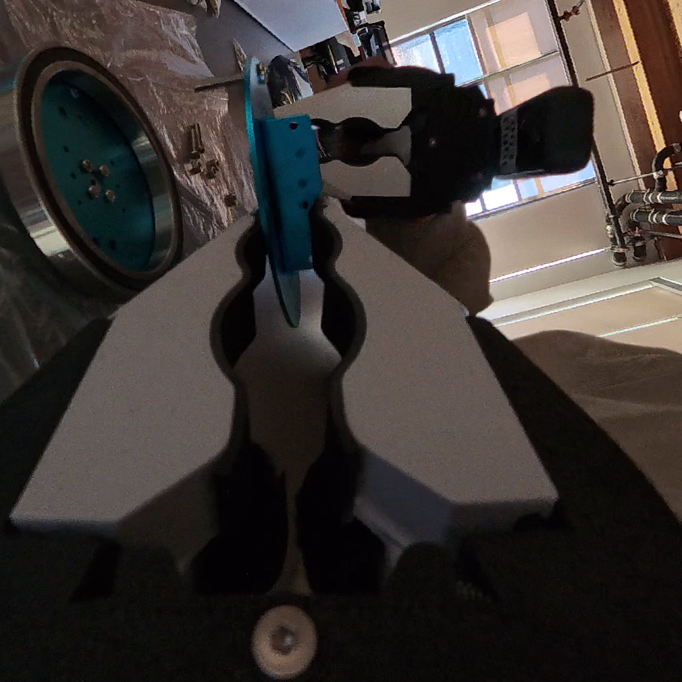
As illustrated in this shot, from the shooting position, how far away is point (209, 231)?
0.292 m

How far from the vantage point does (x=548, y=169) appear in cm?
28.9

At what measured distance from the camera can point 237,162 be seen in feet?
1.200

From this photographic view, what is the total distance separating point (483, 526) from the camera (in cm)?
6.9

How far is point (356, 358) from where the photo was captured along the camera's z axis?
0.293 ft

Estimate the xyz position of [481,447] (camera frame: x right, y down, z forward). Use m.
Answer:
(0.018, 0.013, 0.077)

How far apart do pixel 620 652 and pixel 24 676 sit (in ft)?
0.181

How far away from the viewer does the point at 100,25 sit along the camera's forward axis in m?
0.223

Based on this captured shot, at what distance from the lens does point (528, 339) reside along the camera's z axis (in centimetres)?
46.4

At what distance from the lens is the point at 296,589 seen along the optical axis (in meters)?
0.269

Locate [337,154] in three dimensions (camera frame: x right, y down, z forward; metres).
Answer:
(-0.004, -0.126, 0.346)

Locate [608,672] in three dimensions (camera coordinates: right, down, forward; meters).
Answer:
(0.023, 0.028, 0.055)

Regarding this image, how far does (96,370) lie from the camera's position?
8.2cm

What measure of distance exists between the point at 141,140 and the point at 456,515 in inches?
8.09
